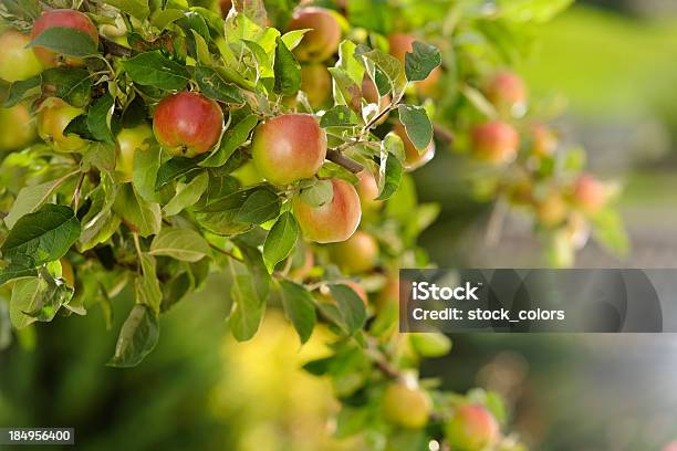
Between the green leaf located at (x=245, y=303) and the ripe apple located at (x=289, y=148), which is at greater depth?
The green leaf
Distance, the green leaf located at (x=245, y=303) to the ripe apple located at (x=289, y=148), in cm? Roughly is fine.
Roughly 31 cm
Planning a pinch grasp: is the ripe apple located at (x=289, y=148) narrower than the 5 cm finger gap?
No
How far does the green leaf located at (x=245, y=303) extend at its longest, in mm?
Roughly 81 mm
